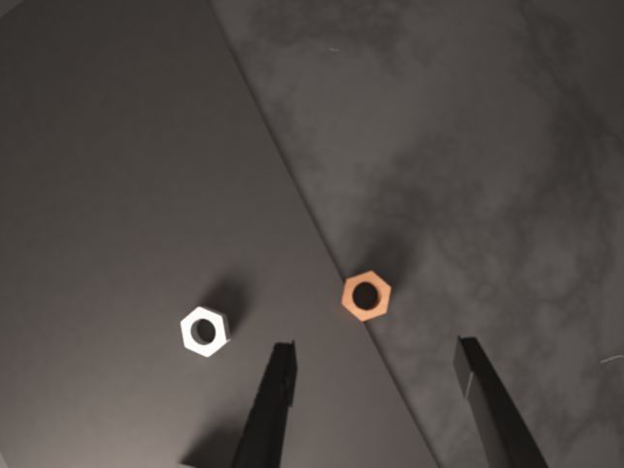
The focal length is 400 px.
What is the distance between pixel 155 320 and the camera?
17.9 cm

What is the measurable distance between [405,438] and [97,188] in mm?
200

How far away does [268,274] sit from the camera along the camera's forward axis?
181mm

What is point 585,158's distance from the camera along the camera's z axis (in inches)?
7.31

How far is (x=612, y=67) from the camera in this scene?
19.3 cm

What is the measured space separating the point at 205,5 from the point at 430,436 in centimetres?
26.5

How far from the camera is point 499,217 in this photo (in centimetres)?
18.3

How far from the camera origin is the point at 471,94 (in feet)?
0.629

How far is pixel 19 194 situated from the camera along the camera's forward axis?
190 millimetres

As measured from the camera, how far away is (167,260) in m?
0.183

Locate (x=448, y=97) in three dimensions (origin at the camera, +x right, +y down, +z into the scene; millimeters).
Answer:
(71, -72, 192)

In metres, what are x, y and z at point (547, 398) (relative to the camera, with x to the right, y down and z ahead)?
(0.122, 0.087, 0.170)

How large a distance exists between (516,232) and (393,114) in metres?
0.087

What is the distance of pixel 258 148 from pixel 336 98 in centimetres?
4.7

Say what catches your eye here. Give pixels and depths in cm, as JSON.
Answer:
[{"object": "nut", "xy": [379, 301], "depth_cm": 17.0}]
